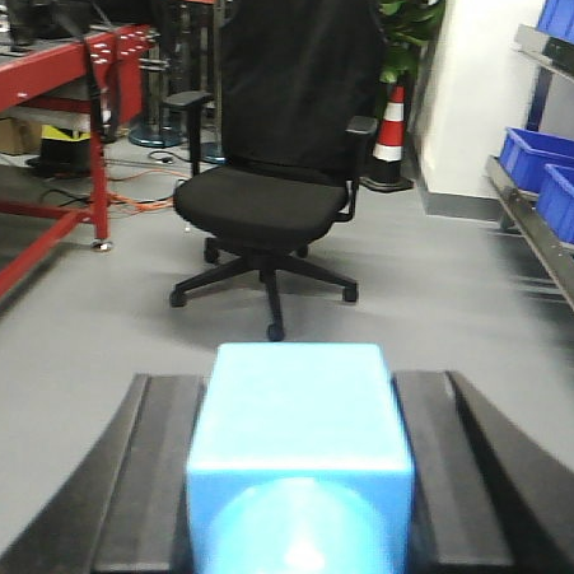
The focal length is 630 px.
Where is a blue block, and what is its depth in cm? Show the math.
Pixel: (301, 462)
Opposite edges: (189, 458), (410, 458)
Span in the image = 410 - 189 = 221 px
Physical span ≈ 2.9 cm
Depth = focal length · physical span / span in the image = 630 · 2.9 / 221 = 8.3 cm
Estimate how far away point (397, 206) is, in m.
2.864
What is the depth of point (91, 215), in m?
2.277
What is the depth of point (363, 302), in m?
2.097
